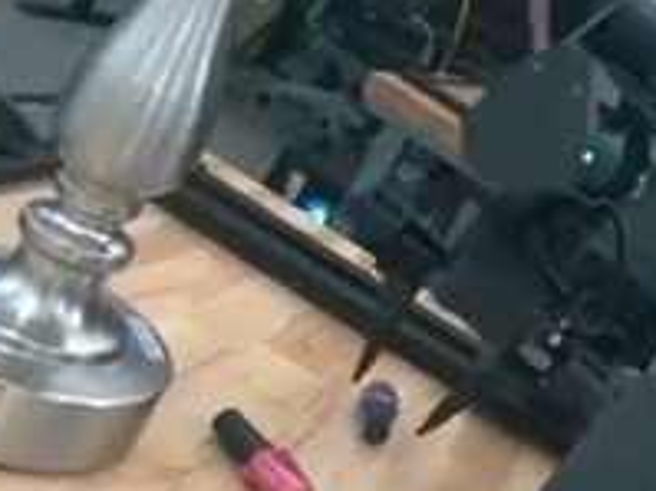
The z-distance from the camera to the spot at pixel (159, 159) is 0.47 m.
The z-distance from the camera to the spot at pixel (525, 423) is 0.77 m.
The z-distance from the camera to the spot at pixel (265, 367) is 0.66 m.
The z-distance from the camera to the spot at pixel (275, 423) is 0.60 m.
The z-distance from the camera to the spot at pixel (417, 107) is 1.94 m.
